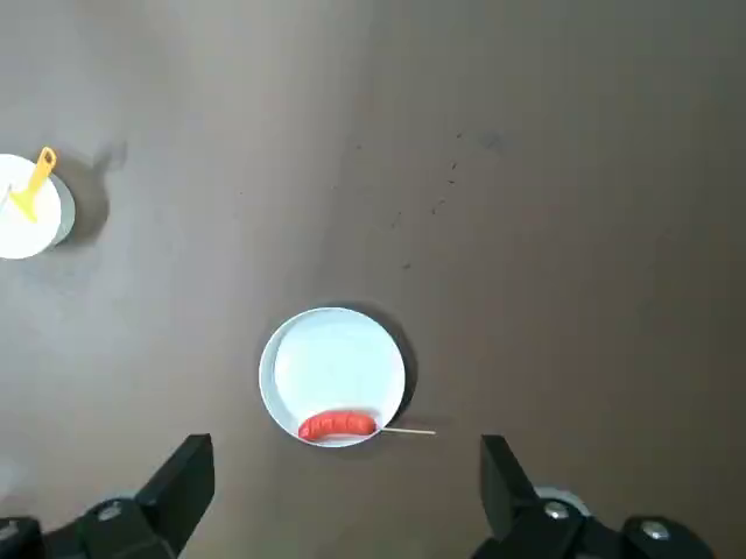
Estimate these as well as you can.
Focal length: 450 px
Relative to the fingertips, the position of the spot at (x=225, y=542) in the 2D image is lower.
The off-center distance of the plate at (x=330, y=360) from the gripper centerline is 0.050 metres left.
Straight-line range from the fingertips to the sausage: 0.433 metres.
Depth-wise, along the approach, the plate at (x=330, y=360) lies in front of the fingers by 0.415 metres.
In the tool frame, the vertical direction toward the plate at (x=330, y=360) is down.
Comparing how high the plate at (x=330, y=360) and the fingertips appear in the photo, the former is higher.
